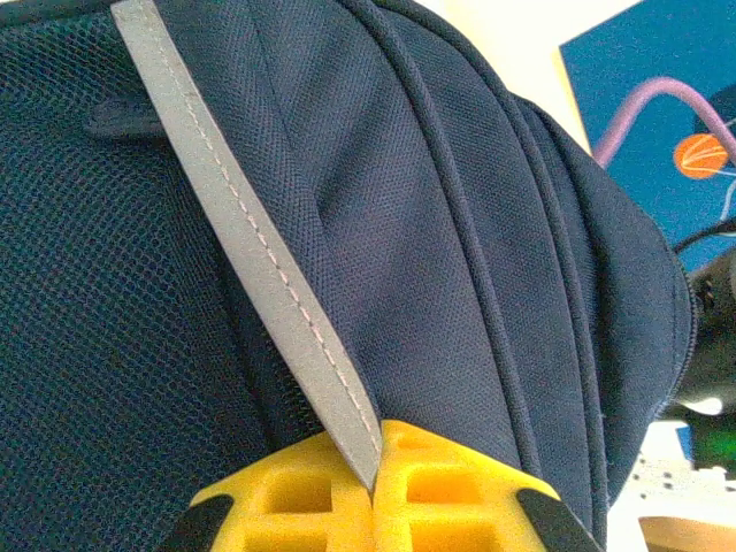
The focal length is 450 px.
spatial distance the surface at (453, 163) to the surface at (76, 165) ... 8.5 cm
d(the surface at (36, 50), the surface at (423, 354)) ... 10.7 cm
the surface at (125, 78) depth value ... 9.7 cm
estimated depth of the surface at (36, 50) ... 9.5 cm
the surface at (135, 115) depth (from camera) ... 9.5 cm
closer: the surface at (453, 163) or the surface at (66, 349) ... the surface at (66, 349)
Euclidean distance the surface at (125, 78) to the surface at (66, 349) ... 5.9 cm
